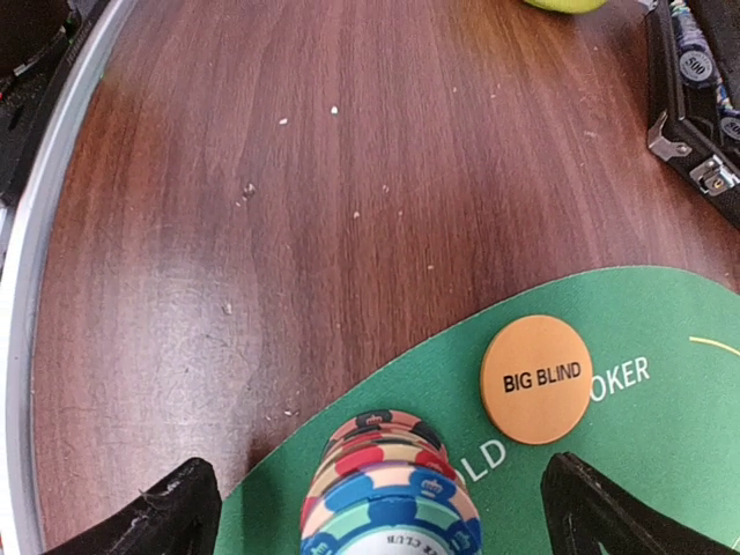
Under 0.4 meters from the camera, the surface at (586, 47)? Return a boolean.

True

Need depth of the green mat @ (648, 451) from the camera. No need to be exact.

Approximately 0.13 meters

Would you say the surface at (399, 63) or the surface at (241, 412) is farther from the camera?

The surface at (399, 63)

camera to the surface at (269, 78) distance pls
No need to be exact.

Approximately 0.16 meters

Please give distance of the surface at (269, 78) from the green mat @ (648, 451). No need to be exact.

Approximately 0.24 meters

